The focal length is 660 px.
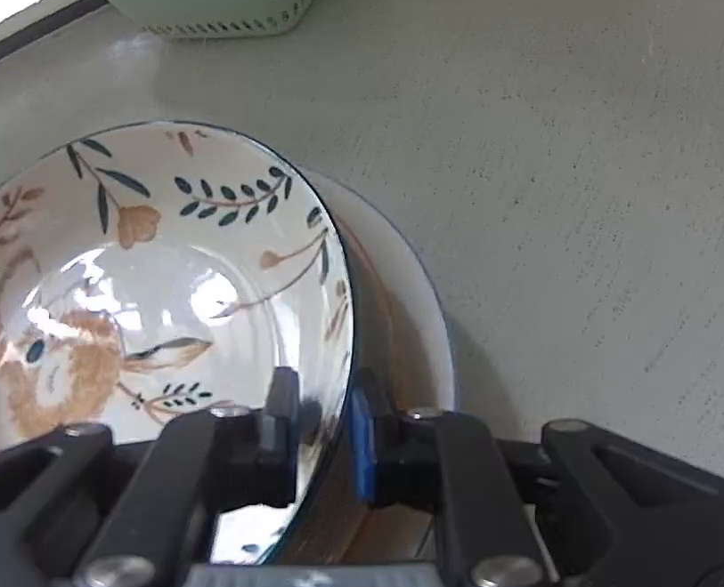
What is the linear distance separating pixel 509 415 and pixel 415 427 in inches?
4.50

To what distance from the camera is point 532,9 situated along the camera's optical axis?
29.4cm

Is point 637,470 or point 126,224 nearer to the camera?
point 637,470

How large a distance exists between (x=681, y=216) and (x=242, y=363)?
0.540 ft

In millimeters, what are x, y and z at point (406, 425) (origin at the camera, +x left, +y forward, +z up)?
(-7, 102, -21)

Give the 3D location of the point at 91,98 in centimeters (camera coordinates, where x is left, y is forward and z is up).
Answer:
(15.5, 34.3, 11.1)

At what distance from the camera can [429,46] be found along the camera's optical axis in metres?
0.296

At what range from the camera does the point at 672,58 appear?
0.260 meters

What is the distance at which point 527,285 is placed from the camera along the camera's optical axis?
227 millimetres

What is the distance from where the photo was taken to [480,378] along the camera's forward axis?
0.214m

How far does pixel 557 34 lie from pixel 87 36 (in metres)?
0.293

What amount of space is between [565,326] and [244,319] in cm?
10.6

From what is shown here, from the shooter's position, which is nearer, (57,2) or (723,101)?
(723,101)

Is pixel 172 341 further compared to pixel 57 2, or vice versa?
pixel 57 2

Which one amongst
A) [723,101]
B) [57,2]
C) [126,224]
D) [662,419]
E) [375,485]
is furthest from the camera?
[57,2]

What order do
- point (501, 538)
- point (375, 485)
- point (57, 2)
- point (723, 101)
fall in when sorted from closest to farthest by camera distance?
1. point (501, 538)
2. point (375, 485)
3. point (723, 101)
4. point (57, 2)

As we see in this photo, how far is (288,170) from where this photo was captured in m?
0.176

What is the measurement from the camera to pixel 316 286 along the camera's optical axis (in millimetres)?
174

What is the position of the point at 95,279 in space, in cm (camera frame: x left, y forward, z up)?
(9.2, 21.4, 0.4)

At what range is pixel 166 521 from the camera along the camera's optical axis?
66 mm

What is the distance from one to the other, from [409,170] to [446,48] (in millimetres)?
75

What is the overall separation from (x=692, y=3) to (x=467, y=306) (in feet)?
0.649

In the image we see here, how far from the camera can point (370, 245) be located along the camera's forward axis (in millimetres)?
195
